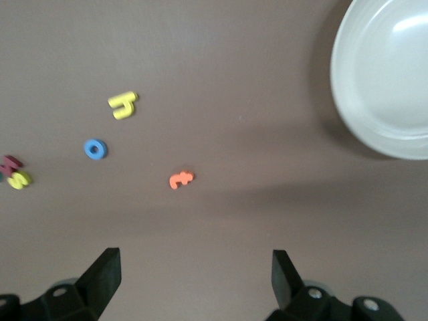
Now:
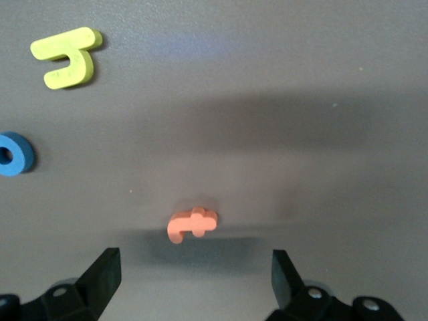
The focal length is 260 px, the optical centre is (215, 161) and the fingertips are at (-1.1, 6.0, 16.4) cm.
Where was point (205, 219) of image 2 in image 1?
[187, 175]
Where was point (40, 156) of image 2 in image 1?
[109, 150]
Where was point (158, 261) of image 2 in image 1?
[166, 199]
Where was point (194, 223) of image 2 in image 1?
[182, 177]
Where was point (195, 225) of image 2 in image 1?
[182, 178]
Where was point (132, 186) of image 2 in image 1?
[152, 161]
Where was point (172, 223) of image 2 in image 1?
[171, 178]
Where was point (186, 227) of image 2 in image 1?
[178, 179]
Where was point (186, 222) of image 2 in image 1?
[178, 177]
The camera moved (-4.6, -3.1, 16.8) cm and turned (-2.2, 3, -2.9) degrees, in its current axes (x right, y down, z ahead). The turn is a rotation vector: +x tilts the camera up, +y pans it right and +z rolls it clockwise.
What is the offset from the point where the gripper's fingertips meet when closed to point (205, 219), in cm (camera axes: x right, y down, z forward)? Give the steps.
Same point in image 1: (187, 175)
Lens distortion: small
Corrected for the turn = (187, 175) rotated by (2.2, -3, 2.9) degrees = (173, 163)
Disparity in y = 163 − 219 = -56 px
Pixels from centre = 163 − 161 = 2 px
Depth = (focal length × move down − pixels from centre × move ahead) ÷ disparity = (260 × (-3.1) − 2 × 16.8) ÷ (-56) = (-806 − 33.6) ÷ (-56) = -839.6 ÷ (-56) = 15.0 cm
Right of the camera = (x − centre x) × depth ÷ focal length = (205 − 215) × 15.0 ÷ 260 = -0.6 cm
Down from the camera = (y − centre y) × depth ÷ focal length = (219 − 161) × 15.0 ÷ 260 = 3.3 cm
Offset = (right, down, depth) − fingertips = (-0.6, 3.3, 15.0) − (-1.1, 6.0, 16.4) = (0.5, -2.7, -1.4) cm
Between the fingers? no
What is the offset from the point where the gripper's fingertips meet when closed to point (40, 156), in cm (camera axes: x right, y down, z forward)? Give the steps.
Same point in image 1: (109, 150)
Lens distortion: small
Corrected for the turn = (109, 150) rotated by (2.2, -3, 2.9) degrees = (93, 134)
Disparity in x = 93 − 40 = 53 px
Pixels from centre = 93 − 215 = -122 px
Depth = (focal length × move right − pixels from centre × move ahead) ÷ disparity = (260 × (-4.6) − (-122) × 16.8) ÷ 53 = (-1196 − (-2049.6)) ÷ 53 = 853.6 ÷ 53 = 16.1 cm
Right of the camera = (x − centre x) × depth ÷ focal length = (40 − 215) × 16.1 ÷ 260 = -10.8 cm
Down from the camera = (y − centre y) × depth ÷ focal length = (156 − 161) × 16.1 ÷ 260 = -0.3 cm
Offset = (right, down, depth) − fingertips = (-10.8, -0.3, 16.1) − (-1.1, 6.0, 16.4) = (-9.7, -6.3, -0.3) cm
Between the fingers? no
